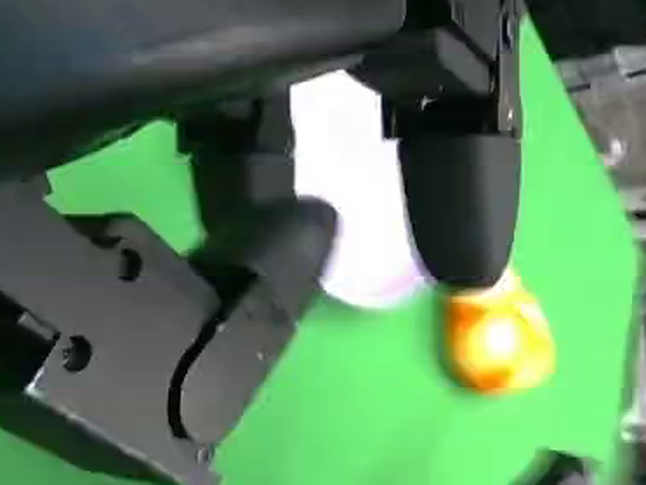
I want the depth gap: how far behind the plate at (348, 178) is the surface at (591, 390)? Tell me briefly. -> The extra depth of the surface at (591, 390) over the plate at (348, 178) is 23.2cm.
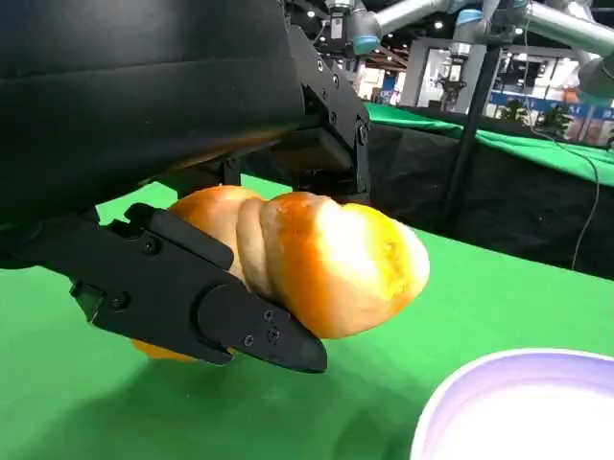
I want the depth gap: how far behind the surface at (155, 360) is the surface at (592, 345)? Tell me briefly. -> The extra depth of the surface at (592, 345) over the surface at (155, 360) is 6.5cm.
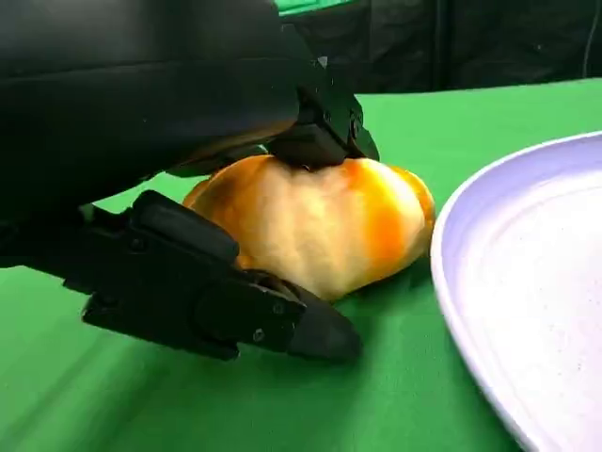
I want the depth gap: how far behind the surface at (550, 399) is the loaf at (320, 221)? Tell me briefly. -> The extra depth of the loaf at (320, 221) over the surface at (550, 399) is 2.9cm.
